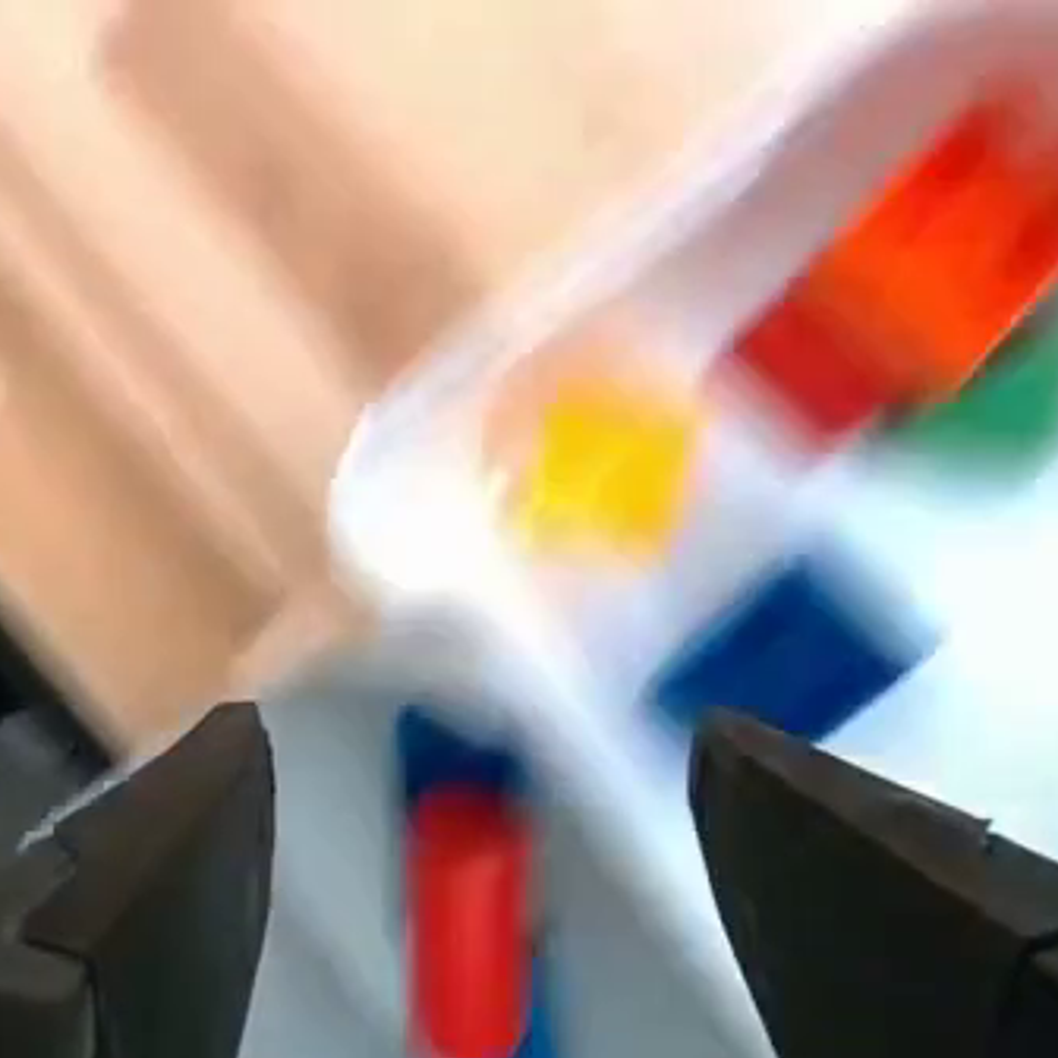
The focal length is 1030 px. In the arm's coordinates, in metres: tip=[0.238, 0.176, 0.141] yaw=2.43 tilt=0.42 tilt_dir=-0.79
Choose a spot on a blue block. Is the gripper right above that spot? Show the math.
Blue block: at (798, 659)
Spot straight below the gripper: (697, 478)
Offset right in the image: about 0.026 m
Offset up in the image: about -0.033 m
Image right, in the arm's axes = (cos(yaw), sin(yaw)) = (cos(2.43), sin(2.43)) = (-0.757, 0.653)
Image up, in the arm's axes = (-sin(yaw), cos(yaw)) = (-0.653, -0.757)
Move = offset right * image right + offset up * image up = 0.026 * (-0.757, 0.653) + (-0.033) * (-0.653, -0.757) = (0.002, 0.042) m
New position = tip + move = (0.238, 0.176) + (0.002, 0.042) = (0.240, 0.218) m
Length of the move = sqrt(0.002^2 + 0.042^2) = 0.042 m
Lined up (within 0.02 m)? 0.042 >= 0.02, so no
